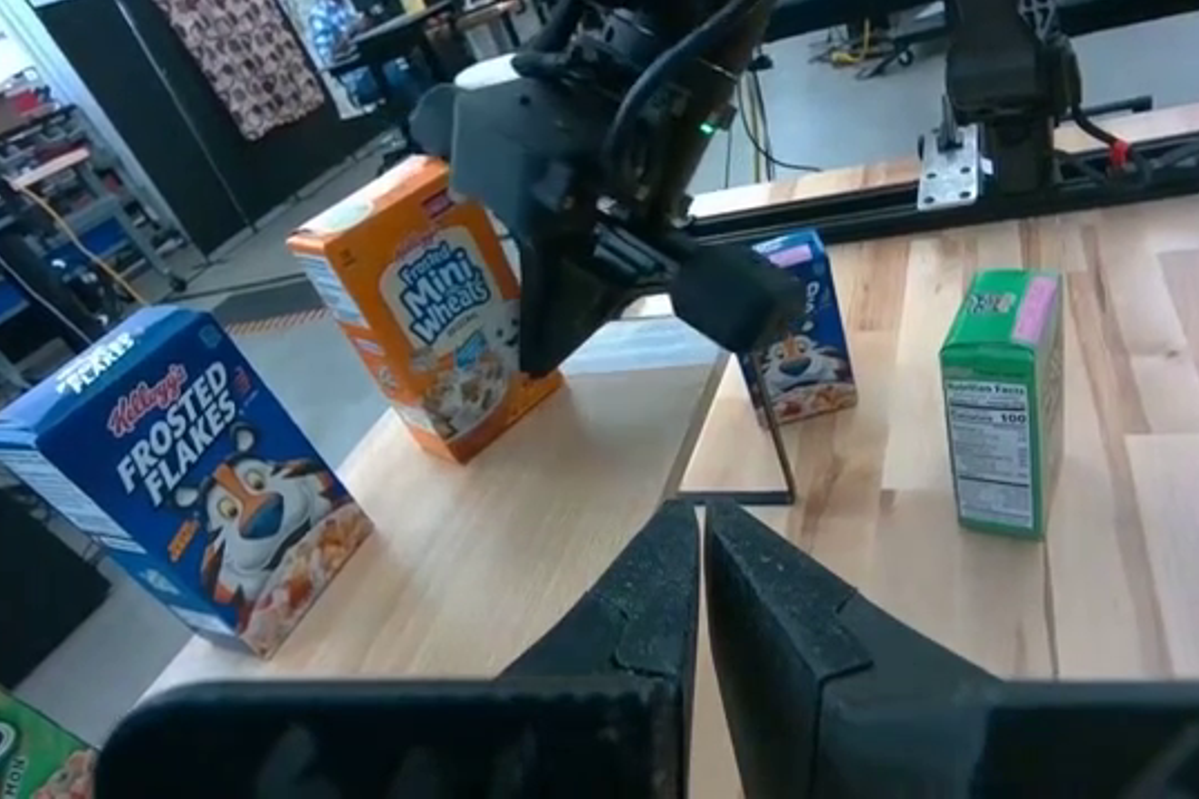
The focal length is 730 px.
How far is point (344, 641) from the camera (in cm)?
27.9
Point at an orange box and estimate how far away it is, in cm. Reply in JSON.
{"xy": [396, 251], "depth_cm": 30.0}
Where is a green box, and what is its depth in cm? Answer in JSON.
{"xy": [1001, 353], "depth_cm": 32.0}
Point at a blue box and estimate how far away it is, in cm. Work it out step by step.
Pixel: (152, 440)
Endpoints: (71, 359), (327, 583)
Apparent size = sqrt((327 - 71)^2 + (583 - 359)^2) = 340 px
Real size ≈ 12.5 cm
Depth = focal length * real size / apparent size = 730 * 12.5 / 340 = 26.8 cm
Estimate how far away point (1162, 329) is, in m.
0.469
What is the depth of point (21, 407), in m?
0.232
